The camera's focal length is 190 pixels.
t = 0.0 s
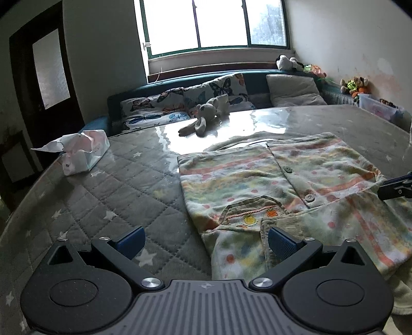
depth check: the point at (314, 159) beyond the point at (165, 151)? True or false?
False.

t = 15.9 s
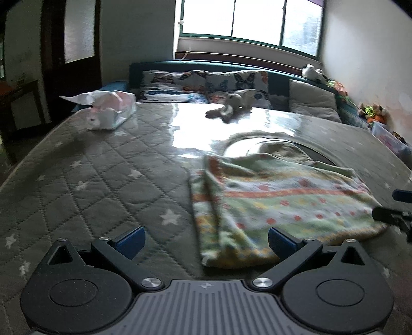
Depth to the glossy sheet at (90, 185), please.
Maybe 24.0 cm.

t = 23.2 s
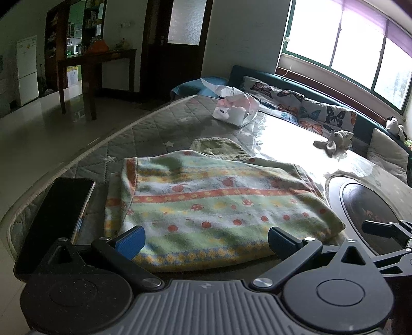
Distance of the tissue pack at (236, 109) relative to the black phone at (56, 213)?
It's about 42.0 cm.

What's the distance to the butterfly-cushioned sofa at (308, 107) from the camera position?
About 145.3 cm from the camera.

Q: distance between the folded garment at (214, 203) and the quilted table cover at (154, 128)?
Straight line: 25.0 cm.

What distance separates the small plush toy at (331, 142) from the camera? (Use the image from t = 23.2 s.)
Around 47.4 cm.

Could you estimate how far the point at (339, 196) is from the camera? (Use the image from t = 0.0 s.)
21.6 cm or so.

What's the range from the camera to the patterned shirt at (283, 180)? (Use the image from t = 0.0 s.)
Looks like 25.8 cm.

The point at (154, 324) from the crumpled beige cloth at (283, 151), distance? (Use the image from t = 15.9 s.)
About 34.8 cm, straight-line.

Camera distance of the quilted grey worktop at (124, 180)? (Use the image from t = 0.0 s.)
Estimated at 31.1 cm.

